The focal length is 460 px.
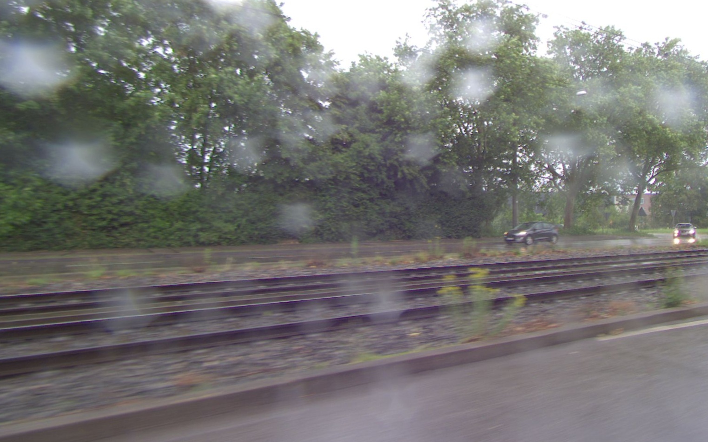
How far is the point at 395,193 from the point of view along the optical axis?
30.7 meters

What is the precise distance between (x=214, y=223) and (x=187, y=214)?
141 cm

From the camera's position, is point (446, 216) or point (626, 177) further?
point (626, 177)

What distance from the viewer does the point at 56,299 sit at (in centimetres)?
854

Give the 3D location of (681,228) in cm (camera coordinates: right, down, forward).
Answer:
(3088, 73, 4069)

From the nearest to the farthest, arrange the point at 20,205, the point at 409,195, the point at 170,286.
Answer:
the point at 170,286, the point at 20,205, the point at 409,195

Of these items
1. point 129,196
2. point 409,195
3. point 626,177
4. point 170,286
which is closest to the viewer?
point 170,286

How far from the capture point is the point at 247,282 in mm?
10285

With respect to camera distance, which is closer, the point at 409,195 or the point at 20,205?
the point at 20,205

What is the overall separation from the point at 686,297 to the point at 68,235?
944 inches

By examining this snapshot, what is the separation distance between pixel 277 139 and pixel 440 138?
1416 centimetres

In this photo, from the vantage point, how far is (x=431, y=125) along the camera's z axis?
29.3 m

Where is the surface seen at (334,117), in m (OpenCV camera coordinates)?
(-1.34, -6.88, 31.63)

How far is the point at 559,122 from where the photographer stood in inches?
1417

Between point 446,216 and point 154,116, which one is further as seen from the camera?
point 446,216

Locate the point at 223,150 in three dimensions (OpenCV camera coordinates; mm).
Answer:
(-7134, -3758, 25832)

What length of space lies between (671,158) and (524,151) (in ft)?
46.9

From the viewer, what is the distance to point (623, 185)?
4882 cm

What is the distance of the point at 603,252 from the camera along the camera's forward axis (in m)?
16.2

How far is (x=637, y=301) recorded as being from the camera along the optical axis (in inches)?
275

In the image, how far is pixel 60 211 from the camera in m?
22.0

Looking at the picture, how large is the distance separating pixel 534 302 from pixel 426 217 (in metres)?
24.2

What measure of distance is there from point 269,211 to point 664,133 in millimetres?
29244
